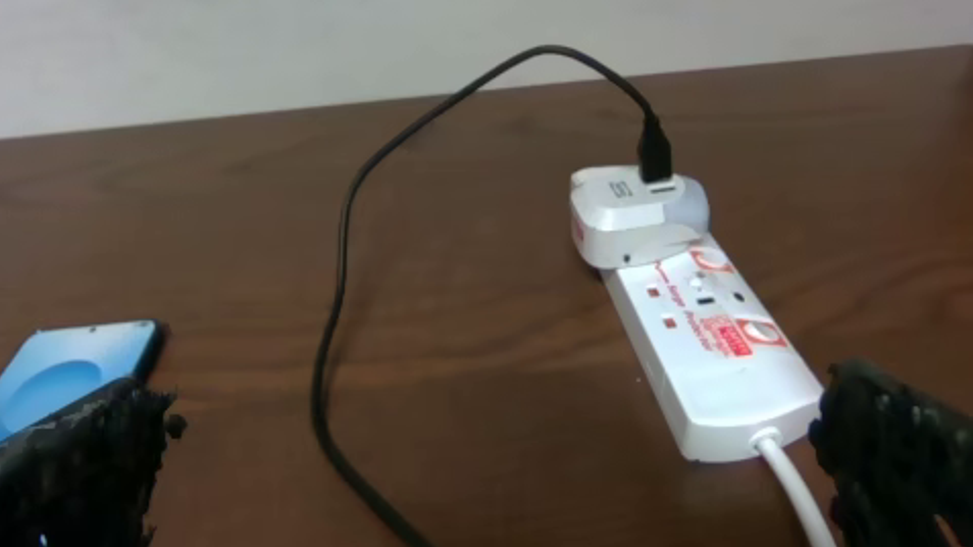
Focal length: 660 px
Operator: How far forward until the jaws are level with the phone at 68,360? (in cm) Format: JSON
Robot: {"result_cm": 19.9}
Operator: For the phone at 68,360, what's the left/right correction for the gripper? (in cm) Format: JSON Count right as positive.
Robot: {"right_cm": -21.0}
